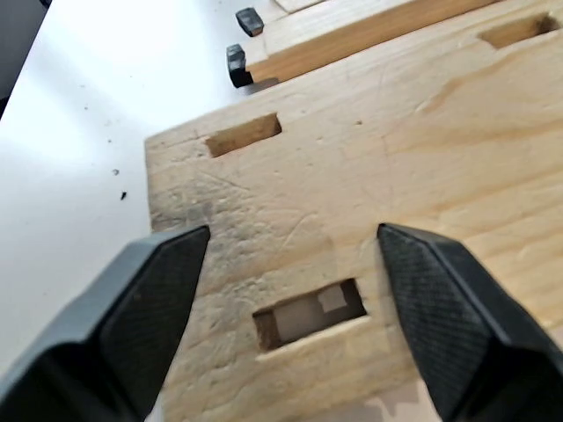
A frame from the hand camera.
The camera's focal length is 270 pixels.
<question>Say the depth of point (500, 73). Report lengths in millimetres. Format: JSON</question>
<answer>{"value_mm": 107}</answer>
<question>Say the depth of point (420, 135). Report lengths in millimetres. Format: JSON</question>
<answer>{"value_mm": 104}</answer>
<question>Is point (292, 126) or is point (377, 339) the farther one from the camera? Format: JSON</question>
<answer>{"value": "point (292, 126)"}</answer>
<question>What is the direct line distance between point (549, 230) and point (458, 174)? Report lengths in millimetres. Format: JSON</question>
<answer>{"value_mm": 34}</answer>
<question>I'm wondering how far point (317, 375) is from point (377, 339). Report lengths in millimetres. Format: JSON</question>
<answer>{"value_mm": 23}</answer>
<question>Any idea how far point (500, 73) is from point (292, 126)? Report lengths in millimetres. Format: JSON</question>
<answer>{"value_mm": 86}</answer>
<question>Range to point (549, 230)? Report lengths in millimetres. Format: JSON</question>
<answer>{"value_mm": 89}</answer>
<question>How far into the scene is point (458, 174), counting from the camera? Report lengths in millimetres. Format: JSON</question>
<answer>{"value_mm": 98}</answer>
